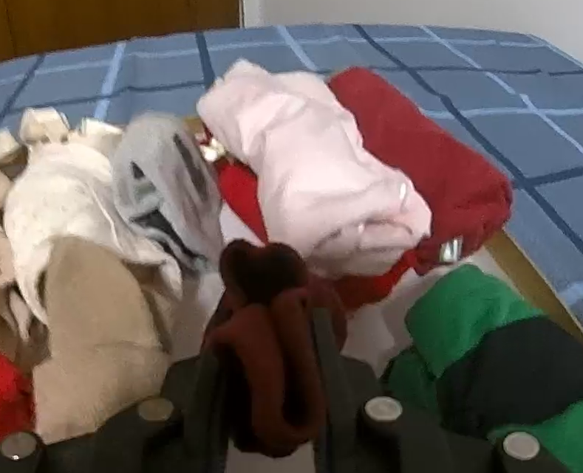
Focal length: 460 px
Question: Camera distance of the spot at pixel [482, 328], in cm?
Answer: About 13.5 centimeters from the camera.

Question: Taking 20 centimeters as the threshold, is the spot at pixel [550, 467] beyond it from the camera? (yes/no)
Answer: no

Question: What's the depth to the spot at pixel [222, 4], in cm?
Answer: It's about 130.6 centimeters away.

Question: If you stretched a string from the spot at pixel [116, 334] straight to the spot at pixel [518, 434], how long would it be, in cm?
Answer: Just about 11.9 centimeters.

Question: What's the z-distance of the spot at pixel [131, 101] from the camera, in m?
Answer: Roughly 0.380 meters from the viewpoint.

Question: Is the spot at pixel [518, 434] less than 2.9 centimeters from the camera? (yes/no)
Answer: no

